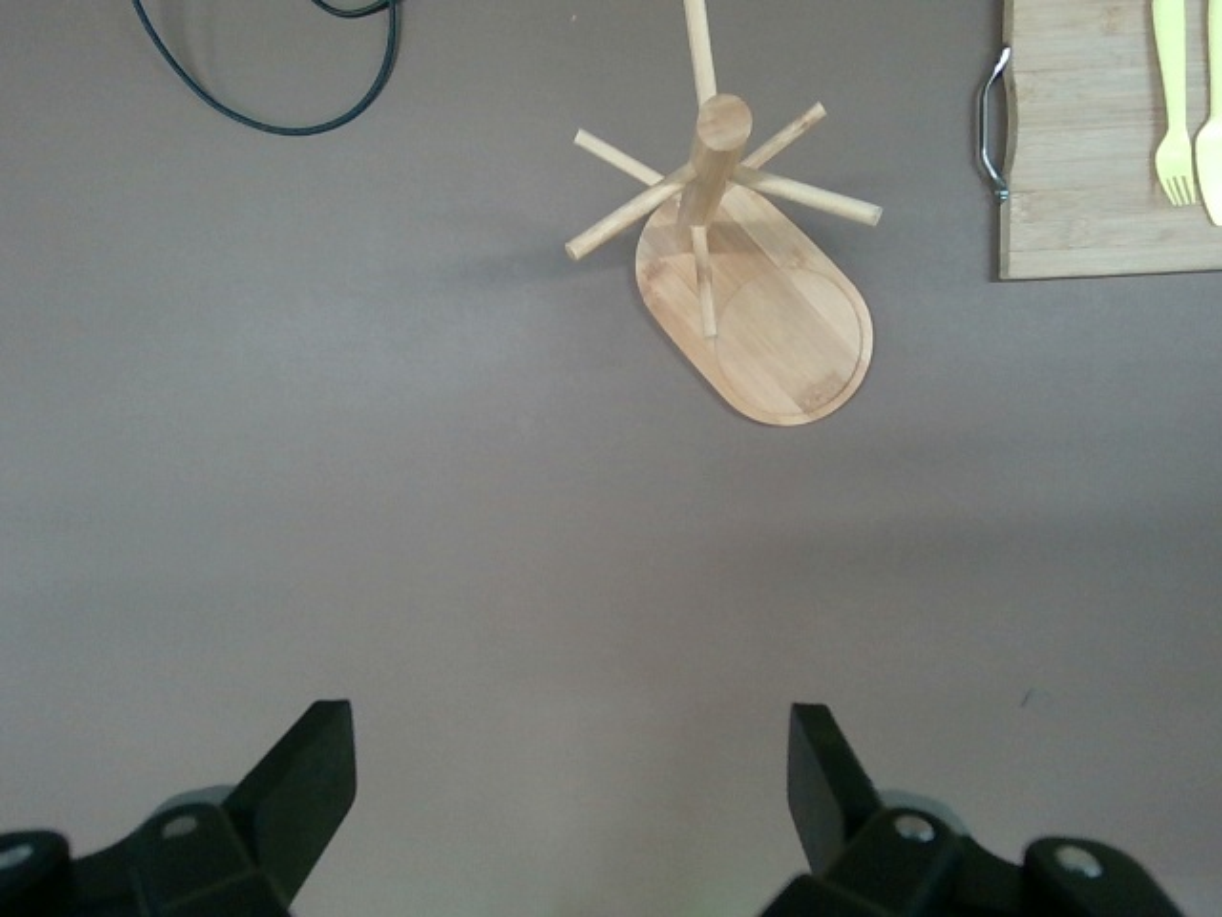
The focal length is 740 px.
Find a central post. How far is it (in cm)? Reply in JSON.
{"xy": [722, 123], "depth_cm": 32.1}
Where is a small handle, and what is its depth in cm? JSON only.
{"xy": [999, 67], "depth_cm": 57.3}
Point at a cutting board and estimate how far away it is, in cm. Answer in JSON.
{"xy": [1089, 211], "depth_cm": 57.7}
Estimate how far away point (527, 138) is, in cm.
60.3
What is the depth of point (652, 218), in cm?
59.9
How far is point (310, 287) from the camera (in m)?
0.625
